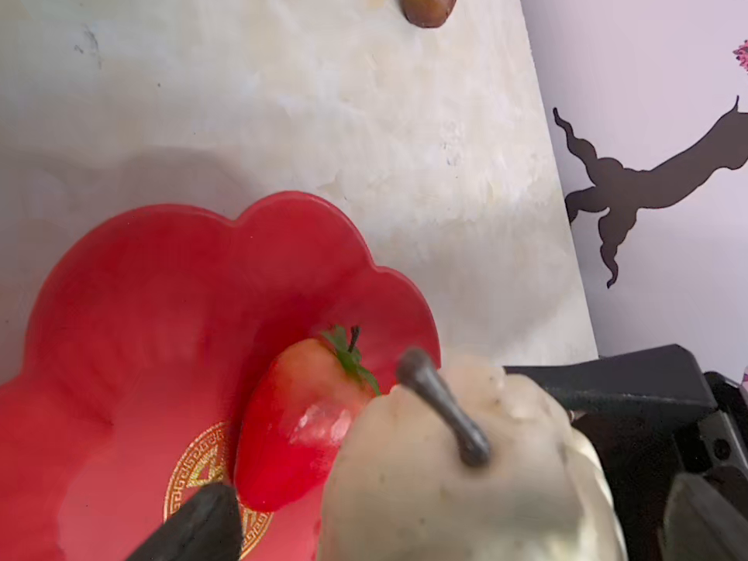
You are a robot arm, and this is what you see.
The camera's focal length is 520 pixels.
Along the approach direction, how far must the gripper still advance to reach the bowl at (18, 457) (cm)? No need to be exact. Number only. 5
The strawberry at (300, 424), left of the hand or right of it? left
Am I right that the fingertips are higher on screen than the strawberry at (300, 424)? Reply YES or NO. NO
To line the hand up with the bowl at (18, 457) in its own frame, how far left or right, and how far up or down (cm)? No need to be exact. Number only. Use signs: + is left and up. (14, -5)
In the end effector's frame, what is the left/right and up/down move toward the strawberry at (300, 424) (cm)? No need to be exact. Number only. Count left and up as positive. (7, -10)
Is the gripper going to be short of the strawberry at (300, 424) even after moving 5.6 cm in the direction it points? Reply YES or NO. YES
